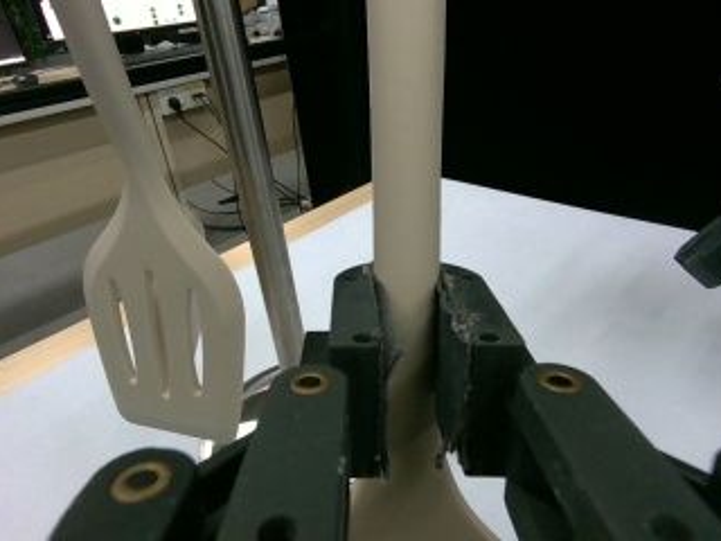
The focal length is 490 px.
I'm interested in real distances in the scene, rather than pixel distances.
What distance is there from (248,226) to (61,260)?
2270 mm

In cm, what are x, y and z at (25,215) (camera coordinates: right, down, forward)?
(-99.5, -16.4, 145.5)

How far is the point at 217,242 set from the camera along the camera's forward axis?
2074 mm

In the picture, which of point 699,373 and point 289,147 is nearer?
point 699,373

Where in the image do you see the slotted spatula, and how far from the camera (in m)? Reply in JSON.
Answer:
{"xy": [167, 327], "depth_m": 0.195}

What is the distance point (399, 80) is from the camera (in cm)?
8.8

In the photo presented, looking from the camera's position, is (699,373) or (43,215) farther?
(43,215)

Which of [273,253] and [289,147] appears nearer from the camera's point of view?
[273,253]

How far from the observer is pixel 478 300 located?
92 mm

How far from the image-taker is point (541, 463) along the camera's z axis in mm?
63

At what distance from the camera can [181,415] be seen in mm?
209

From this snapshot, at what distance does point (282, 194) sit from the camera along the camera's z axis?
219.9 cm

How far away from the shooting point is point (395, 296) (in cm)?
9.8

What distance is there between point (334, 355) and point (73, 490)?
0.332 metres

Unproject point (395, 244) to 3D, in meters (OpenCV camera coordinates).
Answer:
(0.007, -0.005, 0.096)

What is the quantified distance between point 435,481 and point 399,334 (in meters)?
0.033

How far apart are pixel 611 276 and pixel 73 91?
41.27 inches

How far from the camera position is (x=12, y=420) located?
382 millimetres
